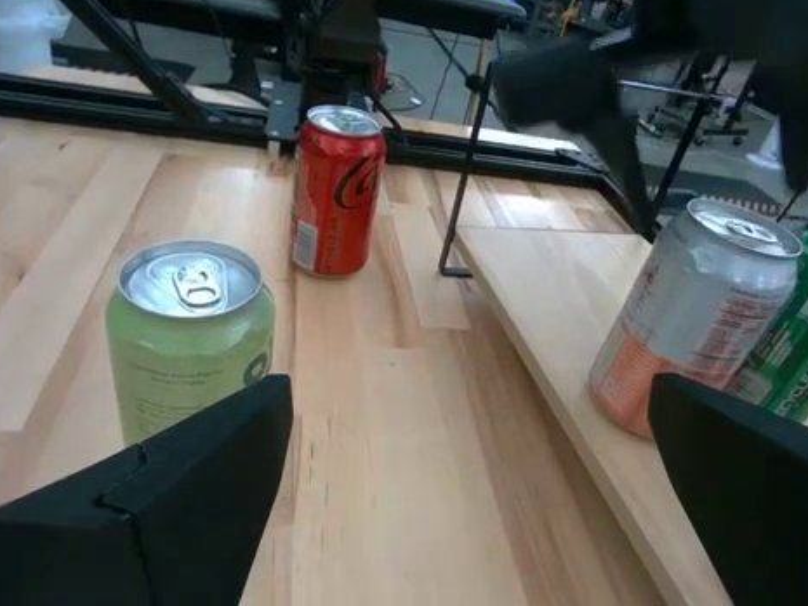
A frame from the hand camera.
- How far does the red can at x=337, y=188 extend at its longest? In cm, please.
- 13.1 cm.
- Please work out how wide the red can at x=337, y=188 is. In cm, please.
- 6.0 cm.
- Estimate, in the real 3D scene, the distance from the pale green can at x=193, y=335 to the shelf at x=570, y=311. In cm, please.
- 27.0 cm.
- Please determine how far apart the red can at x=337, y=188 and the tabletop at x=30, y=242 are. In cm, please.
- 23.5 cm.
